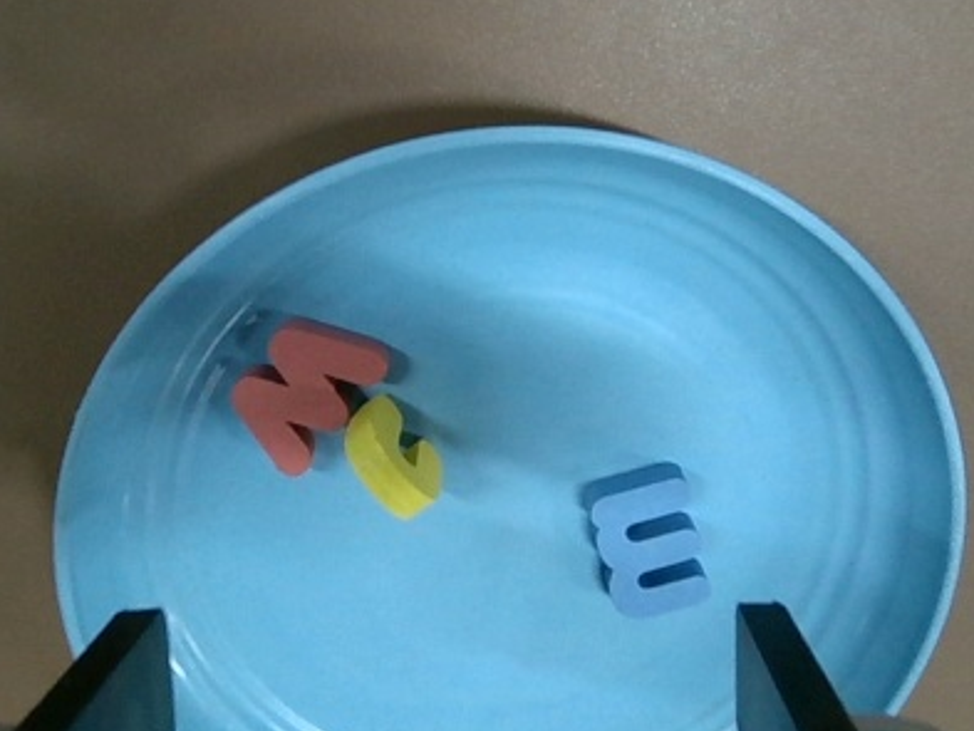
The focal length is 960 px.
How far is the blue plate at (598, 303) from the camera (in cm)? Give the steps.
True size ~ 18.8 cm
Edge pixels: (60, 493), (962, 493)
Size in pixels = 962 - 60 = 902 px
Depth = focal length * true size / size in pixels = 960 * 18.8 / 902 = 20.0 cm
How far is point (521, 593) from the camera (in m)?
0.23
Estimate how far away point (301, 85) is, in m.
0.20
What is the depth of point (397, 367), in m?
0.21
